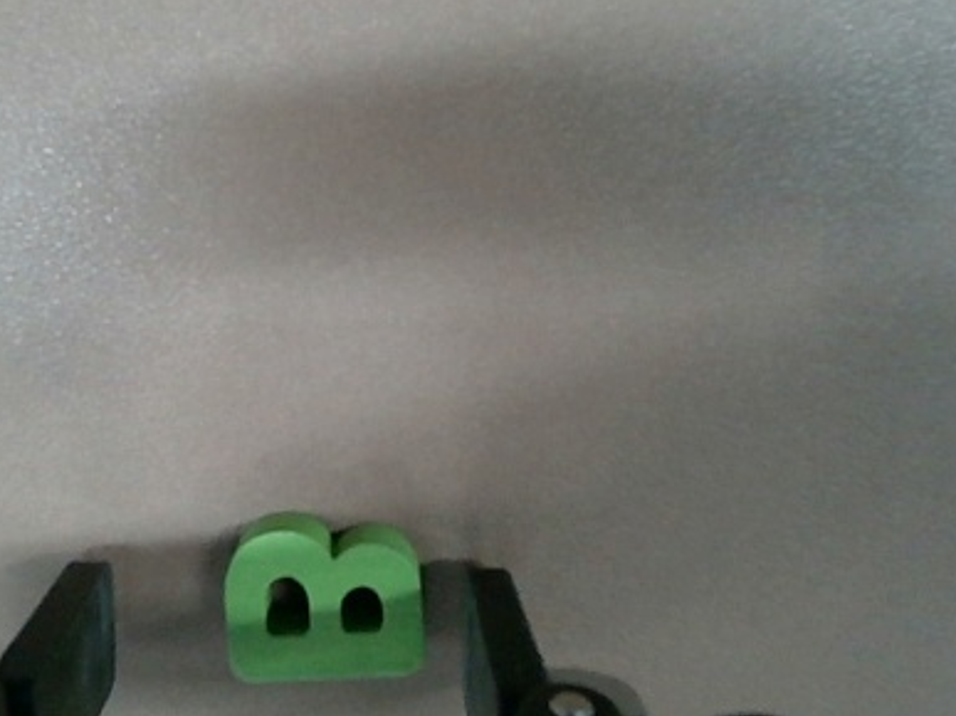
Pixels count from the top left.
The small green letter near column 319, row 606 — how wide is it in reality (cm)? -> 3.1 cm
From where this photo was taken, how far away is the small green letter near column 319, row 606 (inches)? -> 5.9 in
